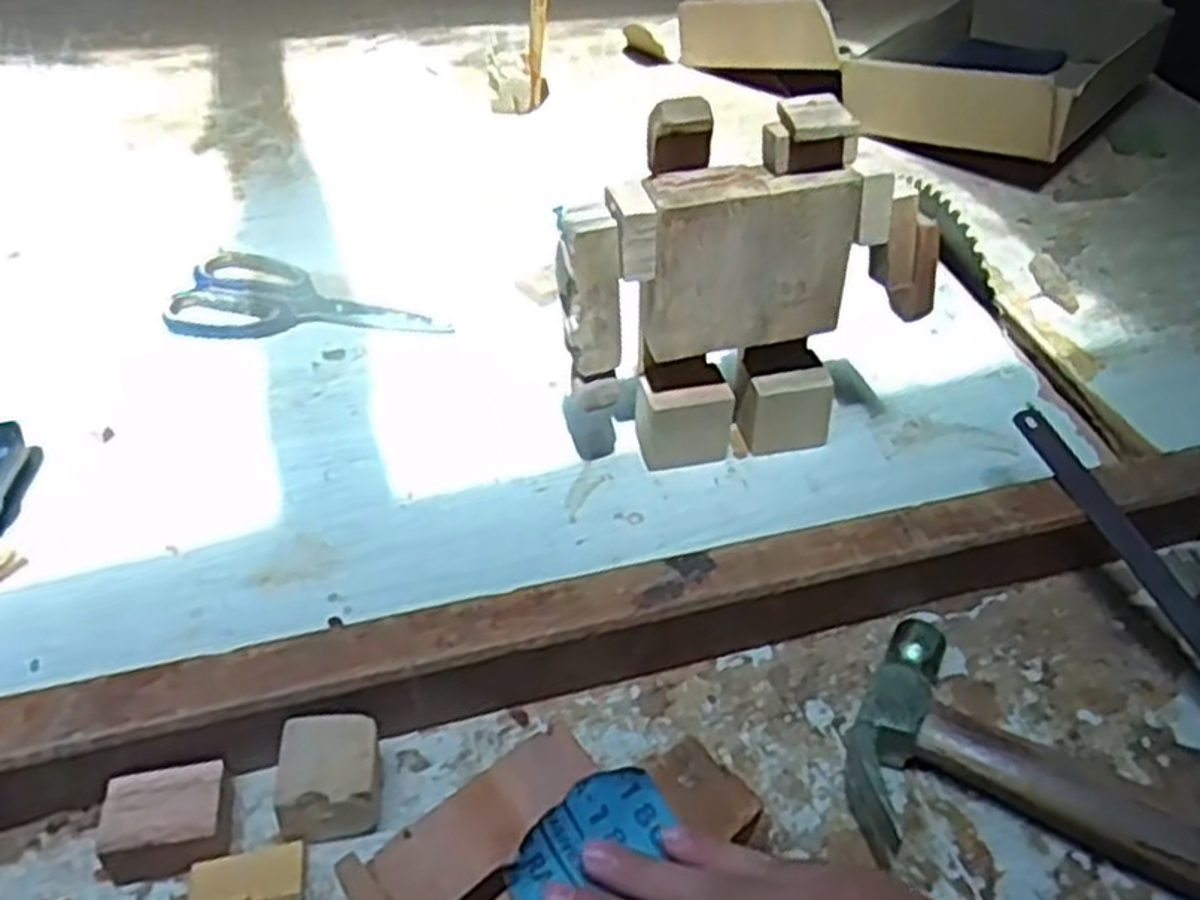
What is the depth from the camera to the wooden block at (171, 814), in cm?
41.7
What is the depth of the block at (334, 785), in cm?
43.0
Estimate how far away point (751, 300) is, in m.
0.548
